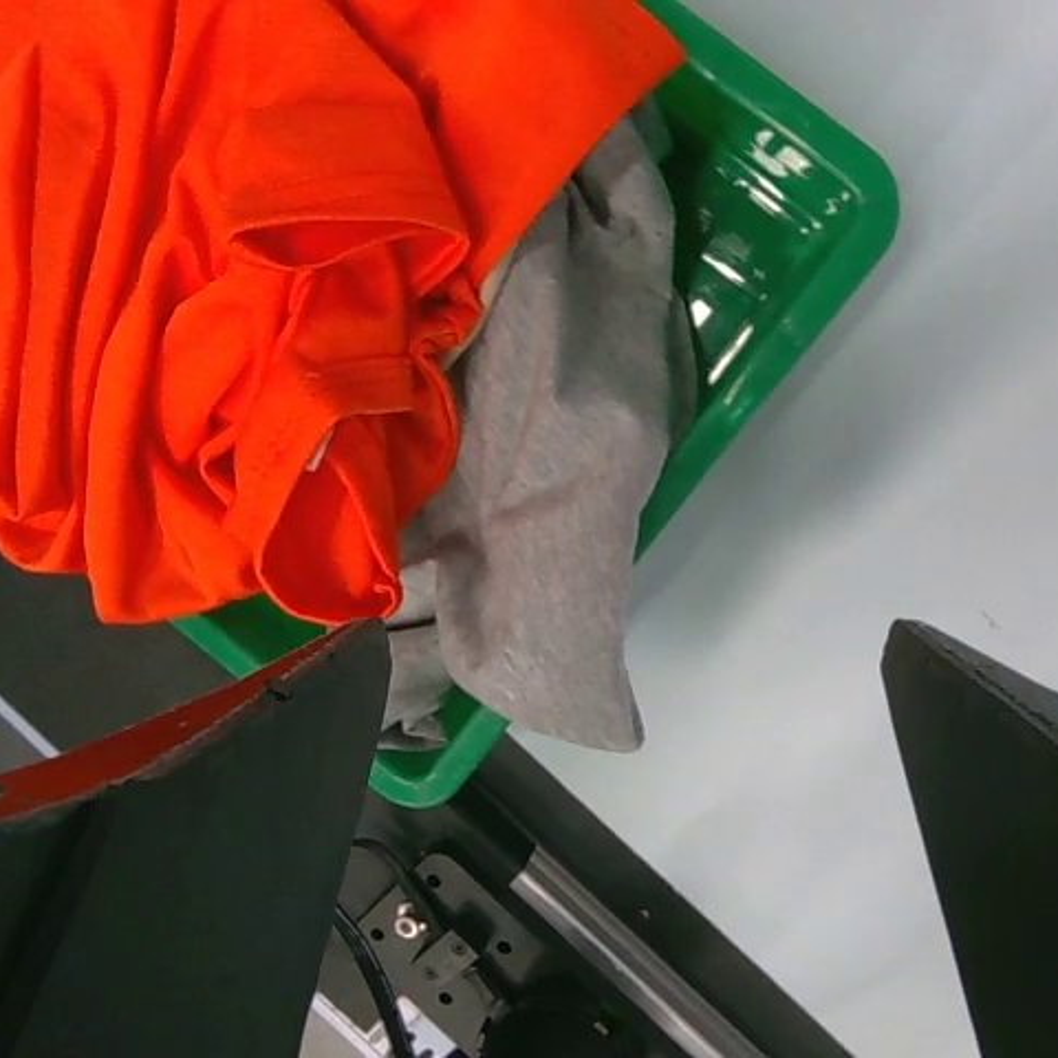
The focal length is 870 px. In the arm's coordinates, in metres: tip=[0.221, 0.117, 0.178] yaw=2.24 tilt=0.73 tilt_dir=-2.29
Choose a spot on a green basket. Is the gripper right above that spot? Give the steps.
Green basket: pixel (796, 243)
Spot straight below the gripper: (717, 502)
Gap right in the picture ~ 0.026 m
Gap up in the picture ~ 0.086 m
Picture right, in the arm's axes = (cos(yaw), sin(yaw)) = (cos(2.24), sin(2.24)) = (-0.620, 0.784)
Picture up, in the arm's axes = (-sin(yaw), cos(yaw)) = (-0.784, -0.620)
Move = gap right * picture right + gap up * picture up = 0.026 * (-0.620, 0.784) + 0.086 * (-0.784, -0.620) = (-0.084, -0.033) m
New position = tip + move = (0.221, 0.117) + (-0.084, -0.033) = (0.137, 0.084) m
Length of the move = sqrt((-0.084)**2 + (-0.033)**2) = 0.090 m
Lined up (within 0.02 m)? 0.090 >= 0.02, so no
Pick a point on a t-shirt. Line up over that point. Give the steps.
T-shirt: pixel (223, 214)
Spot straight below the gripper: (717, 502)
Gap right in the picture ~ -0.100 m
Gap up in the picture ~ 0.080 m
Picture right, in the arm's axes = (cos(yaw), sin(yaw)) = (cos(2.24), sin(2.24)) = (-0.620, 0.784)
Picture up, in the arm's axes = (-sin(yaw), cos(yaw)) = (-0.784, -0.620)
Move = gap right * picture right + gap up * picture up = -0.100 * (-0.620, 0.784) + 0.080 * (-0.784, -0.620) = (-0.001, -0.128) m
New position = tip + move = (0.221, 0.117) + (-0.001, -0.128) = (0.220, -0.011) m
Length of the move = sqrt((-0.001)**2 + (-0.128)**2) = 0.128 m
Lined up to begin with (within 0.02 m)? 0.128 >= 0.02, so no
